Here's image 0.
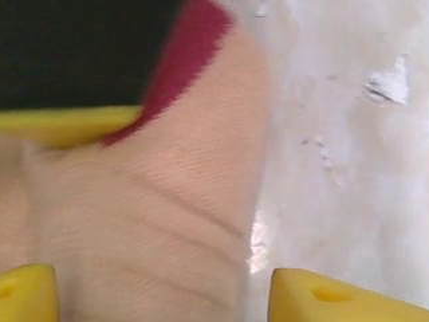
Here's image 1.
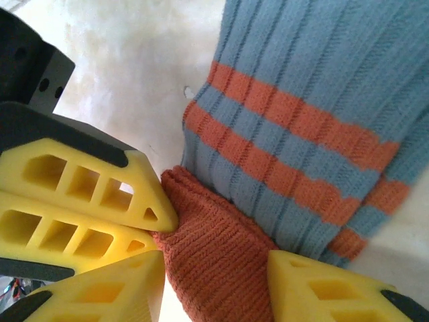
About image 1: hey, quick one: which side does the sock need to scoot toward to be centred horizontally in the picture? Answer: Left
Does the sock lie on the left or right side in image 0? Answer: Left
